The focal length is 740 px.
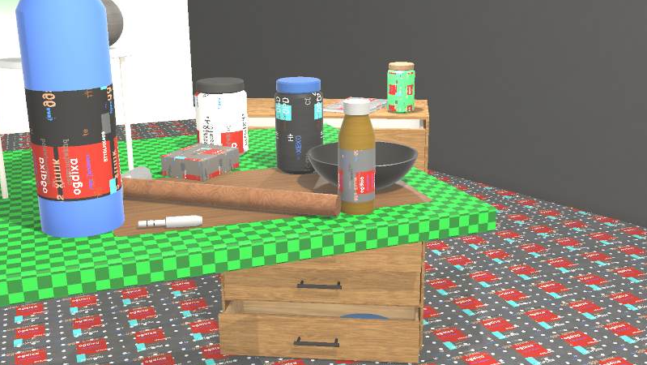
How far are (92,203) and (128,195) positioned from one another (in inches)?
4.86

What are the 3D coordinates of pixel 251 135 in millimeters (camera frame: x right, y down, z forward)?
(-122, -79, 1264)

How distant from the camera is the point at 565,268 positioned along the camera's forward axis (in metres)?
2.678

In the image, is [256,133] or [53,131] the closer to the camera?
[53,131]

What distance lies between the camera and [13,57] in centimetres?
87.5

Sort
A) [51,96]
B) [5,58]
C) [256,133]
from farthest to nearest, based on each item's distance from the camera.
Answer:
1. [256,133]
2. [5,58]
3. [51,96]

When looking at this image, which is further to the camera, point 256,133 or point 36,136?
point 256,133

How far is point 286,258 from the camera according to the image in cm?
78.9

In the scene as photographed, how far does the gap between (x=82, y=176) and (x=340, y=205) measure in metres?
0.282

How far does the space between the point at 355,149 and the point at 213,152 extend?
27.1cm

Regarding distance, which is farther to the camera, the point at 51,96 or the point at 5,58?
the point at 5,58

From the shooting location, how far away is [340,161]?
843mm

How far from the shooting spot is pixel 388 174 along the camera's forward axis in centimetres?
90.5

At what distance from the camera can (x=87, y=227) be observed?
0.787 m

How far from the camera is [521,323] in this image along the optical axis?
2.271 meters

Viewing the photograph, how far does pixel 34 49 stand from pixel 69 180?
13.6cm

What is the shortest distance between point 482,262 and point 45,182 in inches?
85.64

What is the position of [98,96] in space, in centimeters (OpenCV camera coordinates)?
(-23.1, -8.9, 76.5)

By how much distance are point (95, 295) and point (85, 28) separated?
1.912m

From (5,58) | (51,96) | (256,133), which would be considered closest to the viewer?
(51,96)

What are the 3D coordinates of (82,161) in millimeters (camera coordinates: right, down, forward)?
(-249, -22, 768)

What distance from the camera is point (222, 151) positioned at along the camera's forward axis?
40.71 inches

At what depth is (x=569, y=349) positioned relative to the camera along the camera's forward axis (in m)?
2.109
